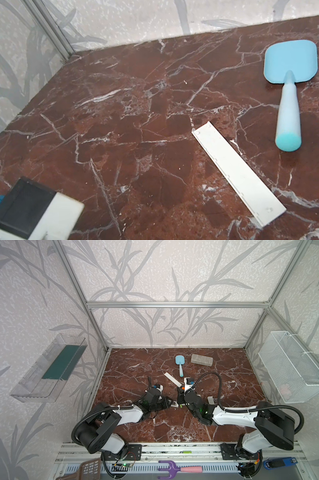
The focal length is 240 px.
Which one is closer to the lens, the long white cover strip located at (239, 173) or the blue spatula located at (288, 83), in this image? long white cover strip
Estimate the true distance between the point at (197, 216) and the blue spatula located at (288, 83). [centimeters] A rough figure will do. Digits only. 20
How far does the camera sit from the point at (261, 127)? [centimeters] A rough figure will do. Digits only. 29
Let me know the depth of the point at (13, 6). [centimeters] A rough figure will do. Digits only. 66
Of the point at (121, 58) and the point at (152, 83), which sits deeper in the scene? point at (121, 58)
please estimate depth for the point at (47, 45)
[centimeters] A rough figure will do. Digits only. 74
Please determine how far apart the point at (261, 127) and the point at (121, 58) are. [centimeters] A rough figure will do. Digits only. 39
